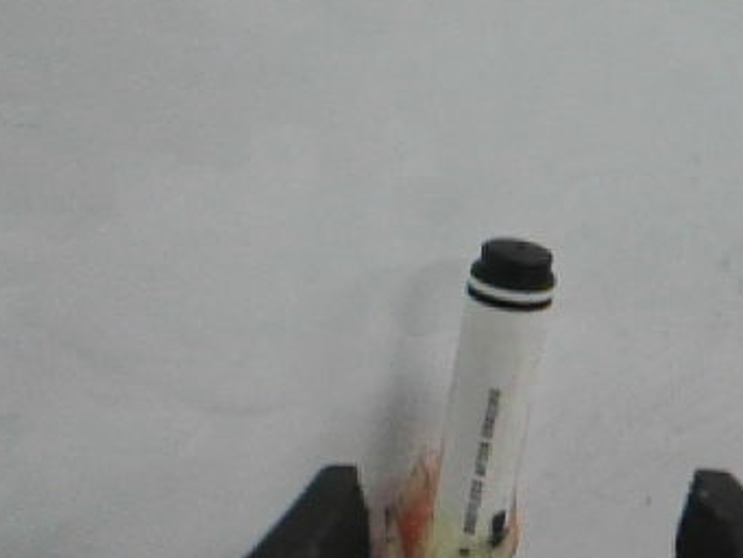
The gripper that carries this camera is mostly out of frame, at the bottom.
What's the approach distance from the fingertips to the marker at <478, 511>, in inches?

To be level with the marker at <478, 511>, the gripper must still advance 2.6 inches.

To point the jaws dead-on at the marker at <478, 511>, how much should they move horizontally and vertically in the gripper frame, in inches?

The sideways and vertical offset from the gripper's axis to the marker at <478, 511> is 0.3 inches left and 1.7 inches down.

